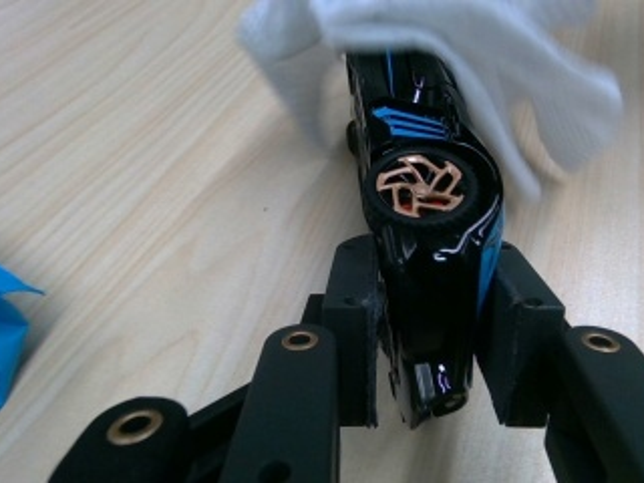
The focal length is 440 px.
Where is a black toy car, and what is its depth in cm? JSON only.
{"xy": [427, 168], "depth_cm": 8.2}
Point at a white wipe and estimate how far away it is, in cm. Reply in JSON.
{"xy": [510, 65], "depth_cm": 11.3}
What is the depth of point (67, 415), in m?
0.122
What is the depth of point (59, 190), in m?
0.176
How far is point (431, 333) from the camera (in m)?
0.079
